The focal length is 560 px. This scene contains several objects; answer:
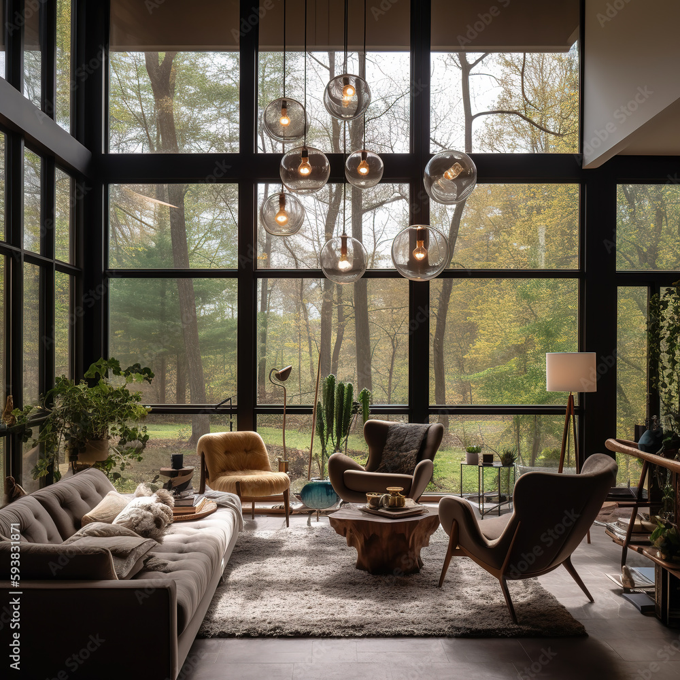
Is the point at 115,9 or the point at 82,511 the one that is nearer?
the point at 82,511

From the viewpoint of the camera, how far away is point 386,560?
149 inches

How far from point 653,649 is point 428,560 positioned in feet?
5.14

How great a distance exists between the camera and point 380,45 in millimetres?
6016

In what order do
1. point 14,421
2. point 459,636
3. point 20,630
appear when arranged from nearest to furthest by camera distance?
point 20,630 < point 459,636 < point 14,421

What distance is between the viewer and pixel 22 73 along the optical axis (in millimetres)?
4410

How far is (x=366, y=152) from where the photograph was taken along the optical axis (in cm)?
299

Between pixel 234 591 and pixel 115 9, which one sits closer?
pixel 234 591

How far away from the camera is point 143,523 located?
3105mm

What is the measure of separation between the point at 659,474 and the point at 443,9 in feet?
16.4

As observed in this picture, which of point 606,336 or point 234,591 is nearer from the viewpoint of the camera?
point 234,591

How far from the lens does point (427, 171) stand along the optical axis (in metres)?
2.60

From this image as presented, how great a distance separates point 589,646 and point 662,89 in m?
3.92

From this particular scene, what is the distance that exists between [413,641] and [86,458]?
3.05 metres

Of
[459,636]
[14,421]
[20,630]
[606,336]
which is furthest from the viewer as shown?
[606,336]

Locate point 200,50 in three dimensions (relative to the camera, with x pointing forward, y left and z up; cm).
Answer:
(594, 148, 306)

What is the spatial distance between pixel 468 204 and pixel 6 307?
4.37m

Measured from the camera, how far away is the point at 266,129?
287cm

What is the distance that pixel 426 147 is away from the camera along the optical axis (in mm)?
5867

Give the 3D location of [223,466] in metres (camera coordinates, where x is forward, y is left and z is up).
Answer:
(5.04, 1.05, -1.13)

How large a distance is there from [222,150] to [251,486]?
348 cm

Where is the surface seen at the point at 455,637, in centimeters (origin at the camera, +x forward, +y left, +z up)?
(299, -62, -159)

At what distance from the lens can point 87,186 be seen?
5.78 m
